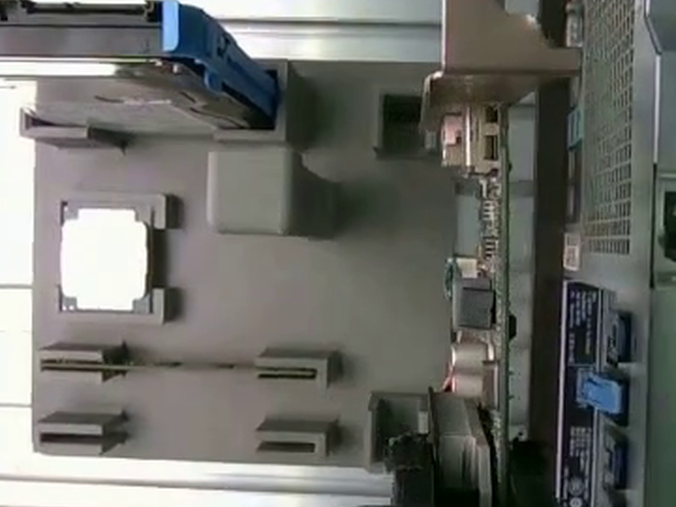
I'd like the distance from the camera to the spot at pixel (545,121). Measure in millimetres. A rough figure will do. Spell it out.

three hundred fifty-five millimetres

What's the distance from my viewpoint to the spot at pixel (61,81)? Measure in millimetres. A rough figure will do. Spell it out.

two hundred fifty-six millimetres

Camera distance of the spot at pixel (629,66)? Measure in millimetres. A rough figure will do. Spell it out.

two hundred thirty-six millimetres

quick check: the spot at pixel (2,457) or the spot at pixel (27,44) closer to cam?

the spot at pixel (27,44)

